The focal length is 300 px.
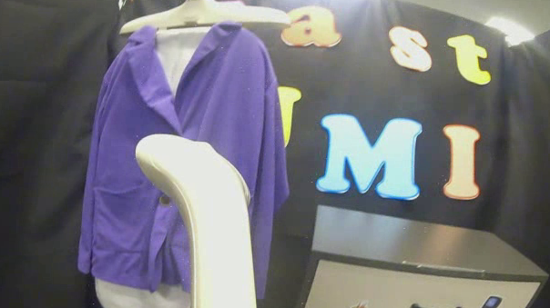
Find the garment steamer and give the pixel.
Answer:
[213, 272]

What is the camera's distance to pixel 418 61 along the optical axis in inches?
40.72

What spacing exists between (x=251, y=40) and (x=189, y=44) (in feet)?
0.387

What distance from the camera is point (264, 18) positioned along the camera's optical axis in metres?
0.538

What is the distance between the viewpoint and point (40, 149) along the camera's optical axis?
85.0 centimetres

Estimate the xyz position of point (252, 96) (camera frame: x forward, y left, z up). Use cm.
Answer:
(49.6, 3.5, 11.2)

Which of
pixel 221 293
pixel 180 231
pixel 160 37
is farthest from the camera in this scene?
pixel 160 37

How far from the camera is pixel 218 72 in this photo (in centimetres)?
49.1

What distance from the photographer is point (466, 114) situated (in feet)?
3.239

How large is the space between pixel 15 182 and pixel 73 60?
63.5 centimetres

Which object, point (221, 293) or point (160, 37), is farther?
point (160, 37)

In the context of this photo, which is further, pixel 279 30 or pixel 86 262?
pixel 279 30

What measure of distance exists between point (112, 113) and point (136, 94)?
67 millimetres

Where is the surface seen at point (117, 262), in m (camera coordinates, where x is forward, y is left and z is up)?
(0.465, 0.290, -0.227)

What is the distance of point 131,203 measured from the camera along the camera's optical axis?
485 mm

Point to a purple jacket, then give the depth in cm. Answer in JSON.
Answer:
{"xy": [120, 144], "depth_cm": 50.1}

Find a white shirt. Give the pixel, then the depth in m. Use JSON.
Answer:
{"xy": [142, 305], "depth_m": 0.464}

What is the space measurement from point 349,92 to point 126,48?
0.759 metres

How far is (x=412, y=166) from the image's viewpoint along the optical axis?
0.968 m

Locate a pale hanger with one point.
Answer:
(204, 13)

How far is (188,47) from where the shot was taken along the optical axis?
20.66 inches
